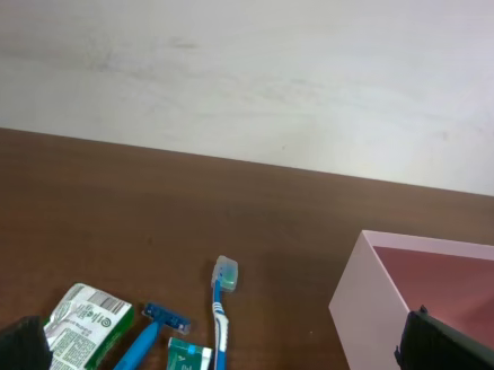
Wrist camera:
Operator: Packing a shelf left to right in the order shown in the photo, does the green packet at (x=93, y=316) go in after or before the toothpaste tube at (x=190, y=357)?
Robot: before
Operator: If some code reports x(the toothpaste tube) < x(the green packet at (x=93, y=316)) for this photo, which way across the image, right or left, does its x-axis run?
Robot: left
